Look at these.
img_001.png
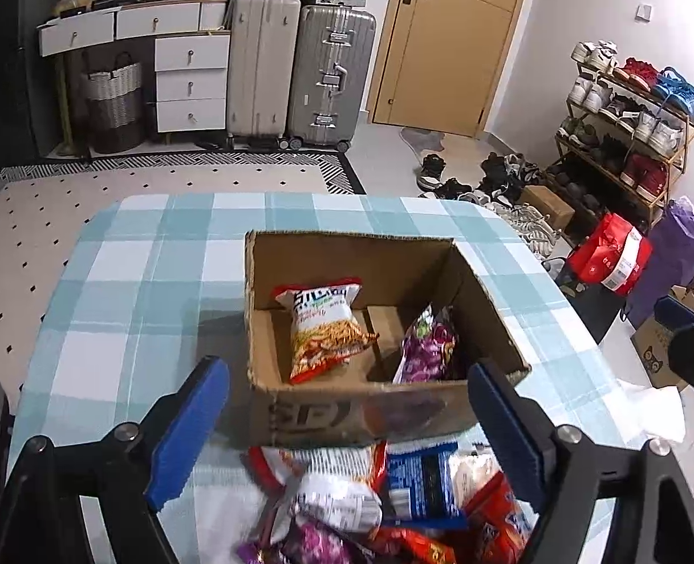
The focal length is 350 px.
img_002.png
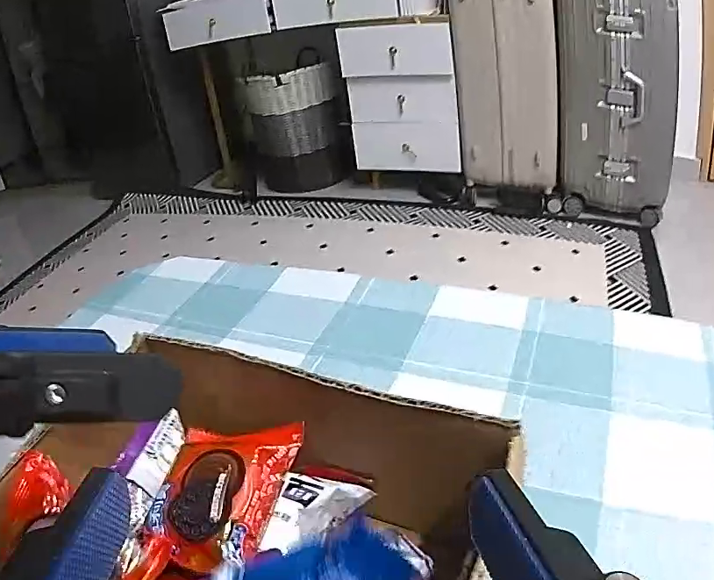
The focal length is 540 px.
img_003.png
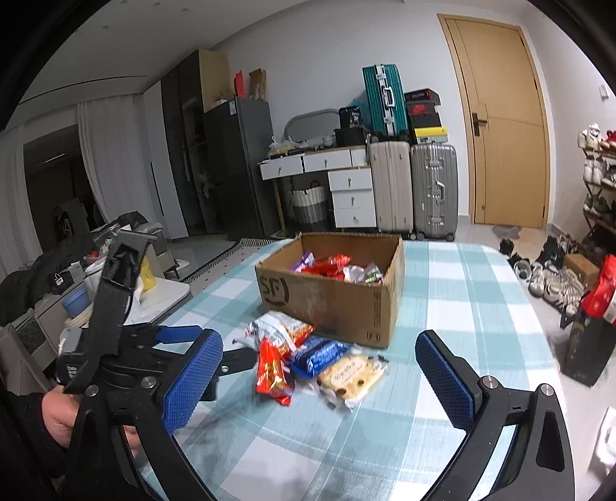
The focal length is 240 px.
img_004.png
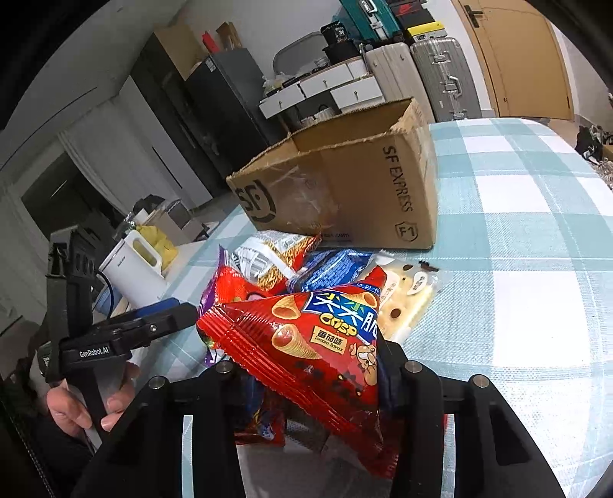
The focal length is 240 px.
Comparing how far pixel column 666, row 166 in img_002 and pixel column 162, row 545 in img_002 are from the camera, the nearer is pixel column 162, row 545 in img_002.
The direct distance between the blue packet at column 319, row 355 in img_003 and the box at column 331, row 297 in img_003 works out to eight centimetres.
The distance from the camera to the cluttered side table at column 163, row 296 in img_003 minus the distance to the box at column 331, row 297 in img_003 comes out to forty-seven centimetres.
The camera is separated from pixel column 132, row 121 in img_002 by two hundred twelve centimetres.
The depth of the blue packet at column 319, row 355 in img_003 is twenty-nine centimetres.
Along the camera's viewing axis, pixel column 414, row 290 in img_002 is fifty-one centimetres out.
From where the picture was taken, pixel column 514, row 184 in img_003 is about one hundred seventy-one centimetres away.
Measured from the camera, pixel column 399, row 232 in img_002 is one hundred seventy-four centimetres away.
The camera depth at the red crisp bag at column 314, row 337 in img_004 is nine centimetres.
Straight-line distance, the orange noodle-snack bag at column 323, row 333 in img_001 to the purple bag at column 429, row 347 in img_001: eleven centimetres.
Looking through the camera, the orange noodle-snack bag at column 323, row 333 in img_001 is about thirty-five centimetres away.
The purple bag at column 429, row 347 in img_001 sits thirty-six centimetres from the camera.
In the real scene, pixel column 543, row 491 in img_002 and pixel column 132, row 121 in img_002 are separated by two hundred twenty-eight centimetres, point to point.
